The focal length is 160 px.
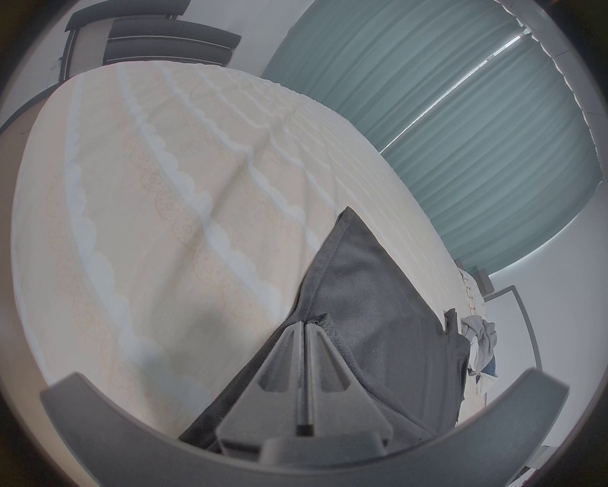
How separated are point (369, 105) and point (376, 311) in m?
1.660

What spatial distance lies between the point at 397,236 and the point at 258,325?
336 mm

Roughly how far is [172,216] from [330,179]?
8.78 inches

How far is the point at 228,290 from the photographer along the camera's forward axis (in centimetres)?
9.6

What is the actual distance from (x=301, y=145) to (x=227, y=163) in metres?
0.174

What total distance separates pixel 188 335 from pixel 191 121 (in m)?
0.215

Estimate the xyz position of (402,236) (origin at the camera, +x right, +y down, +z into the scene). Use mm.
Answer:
(235, -19, 353)

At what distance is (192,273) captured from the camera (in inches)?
3.37

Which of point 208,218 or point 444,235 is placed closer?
point 208,218

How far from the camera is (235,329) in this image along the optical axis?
0.283 ft

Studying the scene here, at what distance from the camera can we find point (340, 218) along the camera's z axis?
206 millimetres

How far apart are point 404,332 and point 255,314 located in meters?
0.181

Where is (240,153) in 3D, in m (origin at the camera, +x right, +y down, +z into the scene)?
(-0.064, -0.093, 0.150)

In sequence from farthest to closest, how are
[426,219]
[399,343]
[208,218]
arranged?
1. [426,219]
2. [399,343]
3. [208,218]

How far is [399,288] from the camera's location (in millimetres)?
207

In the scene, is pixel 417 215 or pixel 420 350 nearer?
pixel 420 350

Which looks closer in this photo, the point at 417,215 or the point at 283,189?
the point at 283,189

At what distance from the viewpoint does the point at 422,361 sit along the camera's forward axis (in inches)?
6.48

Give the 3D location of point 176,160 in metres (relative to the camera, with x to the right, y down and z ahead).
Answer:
(-0.107, -0.070, 0.108)

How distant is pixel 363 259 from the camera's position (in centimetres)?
18.8

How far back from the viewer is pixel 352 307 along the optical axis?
140 mm

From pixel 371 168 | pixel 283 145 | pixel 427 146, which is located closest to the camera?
pixel 283 145

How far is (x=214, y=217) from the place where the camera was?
0.363ft
